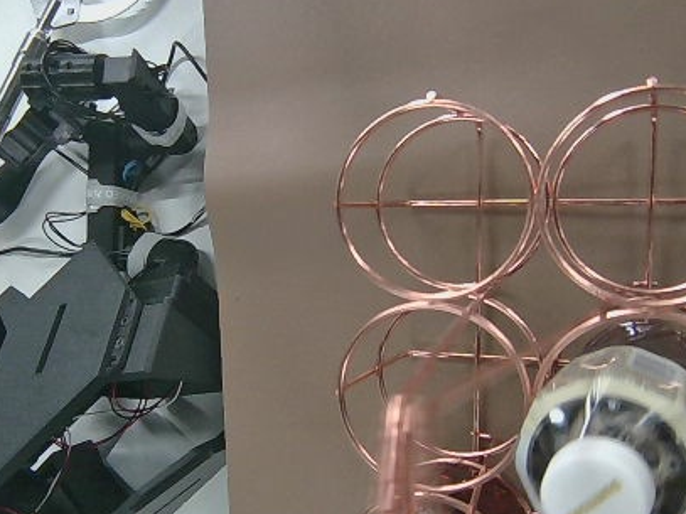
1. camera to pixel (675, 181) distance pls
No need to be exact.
Looks like 42 centimeters.
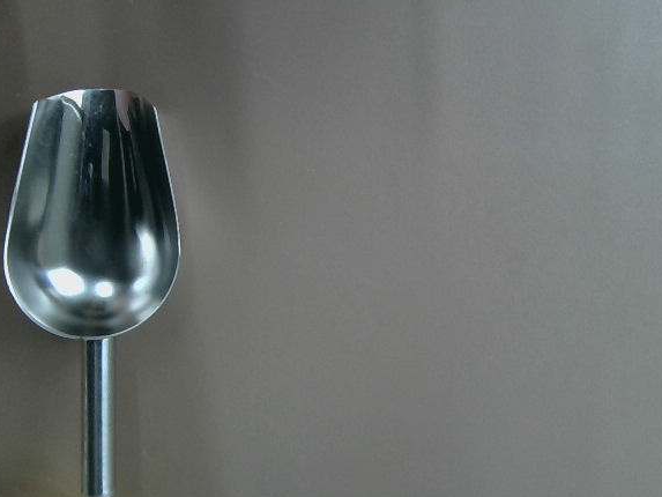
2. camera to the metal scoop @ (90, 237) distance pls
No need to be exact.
Looks like 32 centimeters.
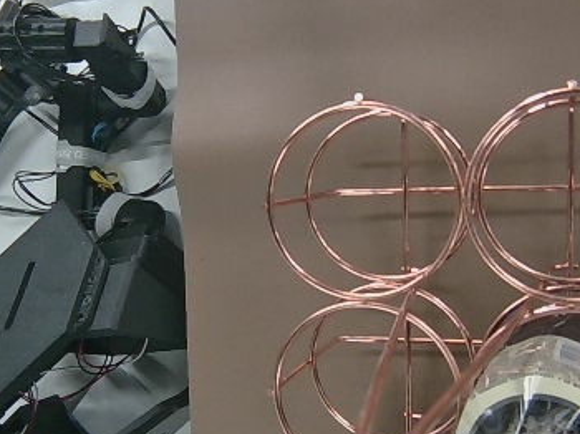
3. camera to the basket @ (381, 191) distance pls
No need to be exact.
Looks like 46 centimeters.
